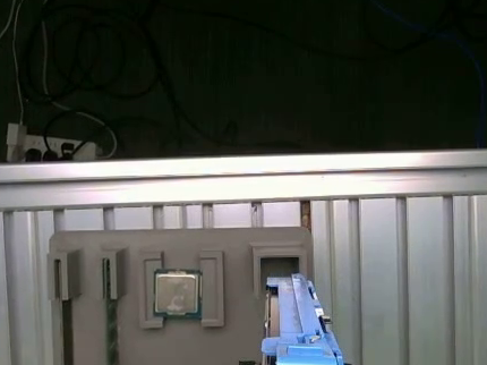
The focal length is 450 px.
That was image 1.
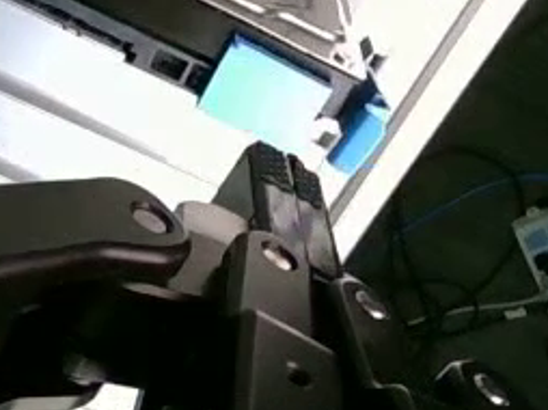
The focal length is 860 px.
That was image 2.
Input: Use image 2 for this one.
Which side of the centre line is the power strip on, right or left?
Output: right
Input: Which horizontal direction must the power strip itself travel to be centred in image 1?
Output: right
